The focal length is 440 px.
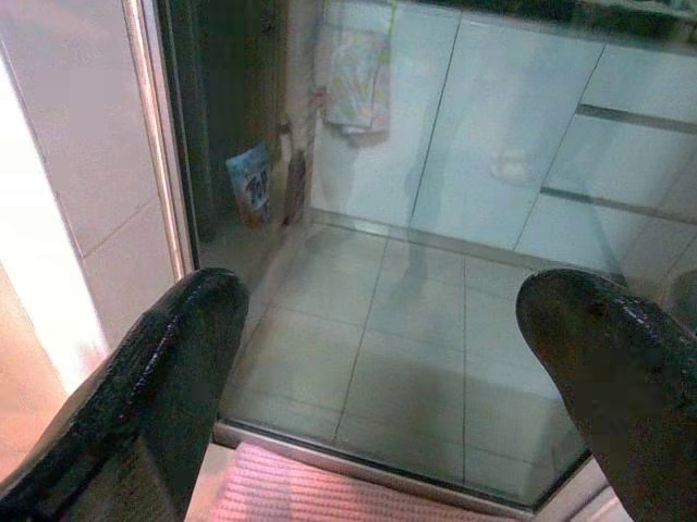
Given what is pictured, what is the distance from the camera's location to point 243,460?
787 mm

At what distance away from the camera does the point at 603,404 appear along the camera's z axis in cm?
7.7

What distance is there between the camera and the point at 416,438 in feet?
2.750

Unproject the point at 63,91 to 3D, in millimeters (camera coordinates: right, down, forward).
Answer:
(-207, -120, 316)

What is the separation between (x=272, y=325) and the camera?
95.0 centimetres

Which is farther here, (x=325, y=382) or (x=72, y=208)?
(x=325, y=382)

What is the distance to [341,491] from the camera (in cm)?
76.8

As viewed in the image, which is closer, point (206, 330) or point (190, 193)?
point (206, 330)

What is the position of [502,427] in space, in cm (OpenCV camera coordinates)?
(30.1, 33.5, 85.7)

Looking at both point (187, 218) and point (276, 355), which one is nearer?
point (187, 218)

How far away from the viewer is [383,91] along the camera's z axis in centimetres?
94.4

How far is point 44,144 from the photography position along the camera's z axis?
314mm

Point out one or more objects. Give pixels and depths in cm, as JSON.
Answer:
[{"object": "hanging cloth", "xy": [355, 66], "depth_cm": 92.5}]

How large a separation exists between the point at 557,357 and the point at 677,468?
29mm

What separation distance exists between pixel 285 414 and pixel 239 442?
0.096m

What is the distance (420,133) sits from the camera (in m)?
0.980

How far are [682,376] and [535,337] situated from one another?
0.119ft
